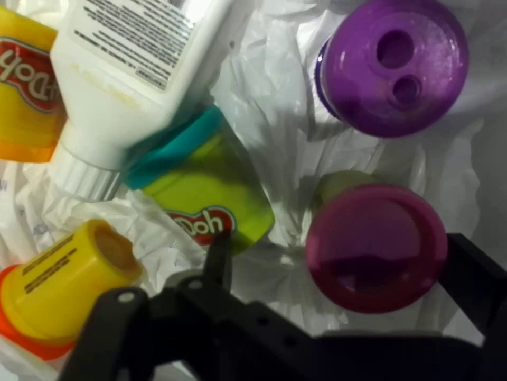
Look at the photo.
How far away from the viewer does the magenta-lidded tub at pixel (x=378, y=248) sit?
14.8 centimetres.
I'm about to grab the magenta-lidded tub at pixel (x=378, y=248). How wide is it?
Maybe 5.2 centimetres.
